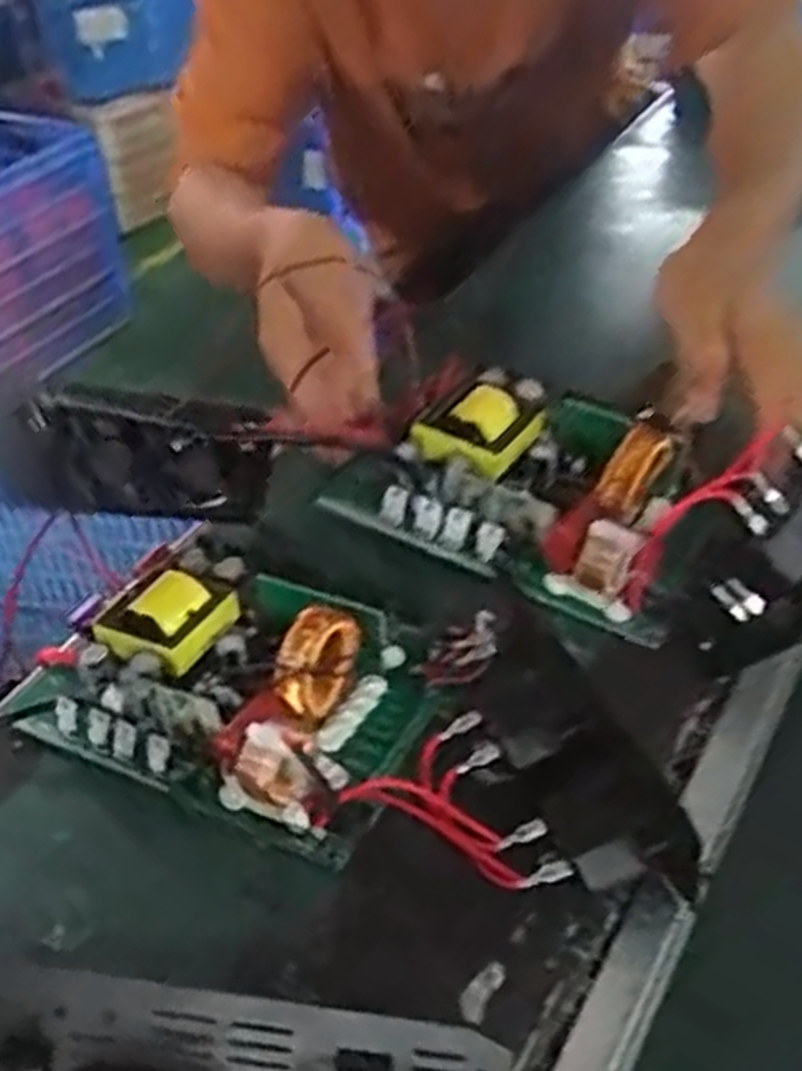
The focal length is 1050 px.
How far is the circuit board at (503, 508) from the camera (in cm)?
47.4
